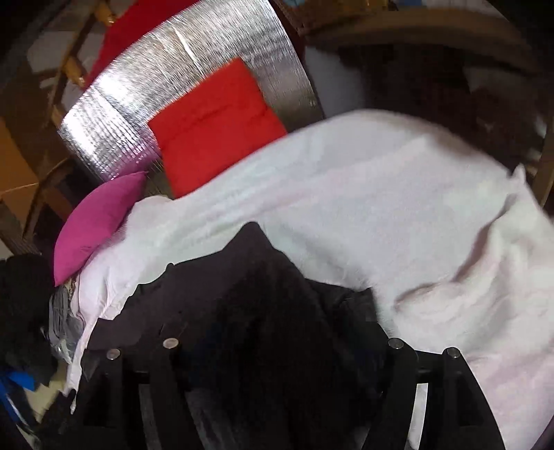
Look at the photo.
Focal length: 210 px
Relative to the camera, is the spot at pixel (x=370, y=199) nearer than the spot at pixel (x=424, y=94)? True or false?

true

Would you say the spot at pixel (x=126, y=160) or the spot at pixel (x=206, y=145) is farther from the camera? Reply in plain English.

My answer is the spot at pixel (x=126, y=160).

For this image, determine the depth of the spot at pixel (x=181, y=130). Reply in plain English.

I'd estimate 54.4 cm.

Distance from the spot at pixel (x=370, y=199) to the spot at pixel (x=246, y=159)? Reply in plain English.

The distance is about 36.0 cm.

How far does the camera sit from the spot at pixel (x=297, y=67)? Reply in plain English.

I'd say 54.2 cm.

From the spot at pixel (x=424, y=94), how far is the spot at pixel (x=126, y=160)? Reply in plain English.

Close to 111.8 cm.

